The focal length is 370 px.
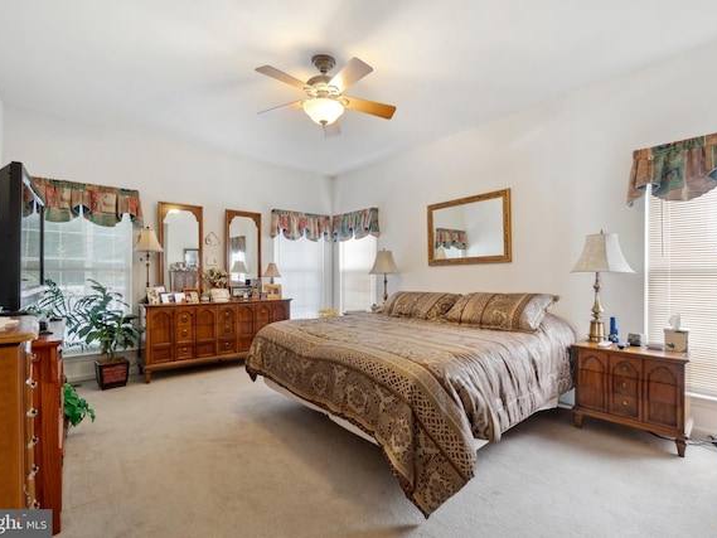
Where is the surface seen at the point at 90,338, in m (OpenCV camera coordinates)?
(-2.65, 0.69, 3.73)

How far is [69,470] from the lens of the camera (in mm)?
2206

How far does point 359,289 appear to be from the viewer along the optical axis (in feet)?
18.2

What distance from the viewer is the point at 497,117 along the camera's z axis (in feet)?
12.2

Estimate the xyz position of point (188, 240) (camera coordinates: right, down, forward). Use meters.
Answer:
(-2.12, -0.36, 4.68)

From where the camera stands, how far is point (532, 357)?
250 centimetres

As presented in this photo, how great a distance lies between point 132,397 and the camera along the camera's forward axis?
352cm

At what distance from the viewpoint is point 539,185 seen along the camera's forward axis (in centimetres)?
342

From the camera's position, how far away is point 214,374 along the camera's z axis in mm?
4303

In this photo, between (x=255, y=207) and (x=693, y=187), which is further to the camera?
(x=255, y=207)

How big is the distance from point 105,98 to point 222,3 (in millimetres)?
1958

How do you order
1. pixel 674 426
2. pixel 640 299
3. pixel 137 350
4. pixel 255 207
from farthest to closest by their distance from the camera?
pixel 255 207 > pixel 137 350 > pixel 640 299 > pixel 674 426

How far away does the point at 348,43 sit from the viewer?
97.8 inches

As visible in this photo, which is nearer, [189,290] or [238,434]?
[238,434]

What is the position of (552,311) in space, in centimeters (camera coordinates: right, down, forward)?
(176, 39, 330)

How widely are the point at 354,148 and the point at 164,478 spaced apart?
3.83m

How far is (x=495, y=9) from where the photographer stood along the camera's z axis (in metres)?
2.17

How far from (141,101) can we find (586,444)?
14.9 ft

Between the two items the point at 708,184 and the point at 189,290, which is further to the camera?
the point at 189,290

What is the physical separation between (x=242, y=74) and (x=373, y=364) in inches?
95.4

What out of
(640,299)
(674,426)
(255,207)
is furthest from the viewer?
(255,207)

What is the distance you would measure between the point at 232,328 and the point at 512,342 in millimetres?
3304

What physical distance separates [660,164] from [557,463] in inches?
86.5
